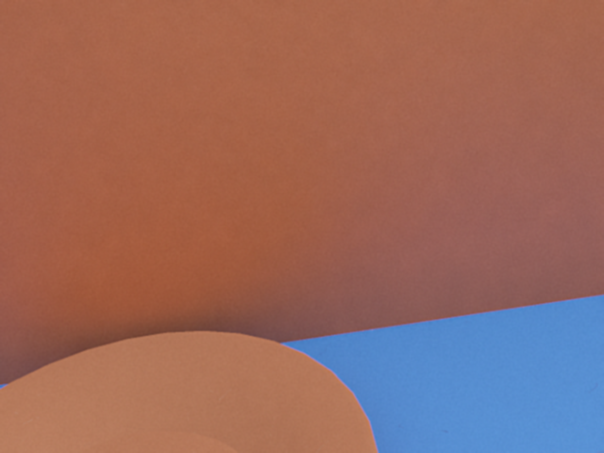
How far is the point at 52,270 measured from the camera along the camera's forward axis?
1.416 feet

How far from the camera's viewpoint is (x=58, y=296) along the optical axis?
438 millimetres

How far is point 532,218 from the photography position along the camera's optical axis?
406 millimetres

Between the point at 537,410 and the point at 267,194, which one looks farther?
the point at 267,194

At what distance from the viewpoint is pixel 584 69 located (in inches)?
14.71

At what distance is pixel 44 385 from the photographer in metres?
0.428

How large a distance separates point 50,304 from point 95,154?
0.073 m

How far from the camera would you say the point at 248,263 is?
424 mm

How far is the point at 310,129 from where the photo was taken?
0.392 metres

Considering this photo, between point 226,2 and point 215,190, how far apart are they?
7.3 centimetres

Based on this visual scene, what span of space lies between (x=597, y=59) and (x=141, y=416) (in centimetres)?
20.8

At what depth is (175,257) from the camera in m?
0.425

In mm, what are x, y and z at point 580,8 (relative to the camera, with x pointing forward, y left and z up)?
(362, -91, 71)

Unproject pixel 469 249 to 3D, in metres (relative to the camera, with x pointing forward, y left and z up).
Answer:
(0.415, -0.063, -0.009)

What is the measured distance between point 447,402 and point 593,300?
74mm

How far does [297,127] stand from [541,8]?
92 millimetres

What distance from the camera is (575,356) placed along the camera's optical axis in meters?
0.397

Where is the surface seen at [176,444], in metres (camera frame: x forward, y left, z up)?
(0.400, 0.045, -0.079)

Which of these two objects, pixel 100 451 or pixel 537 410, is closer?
pixel 537 410

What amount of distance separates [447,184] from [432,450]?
0.095 m
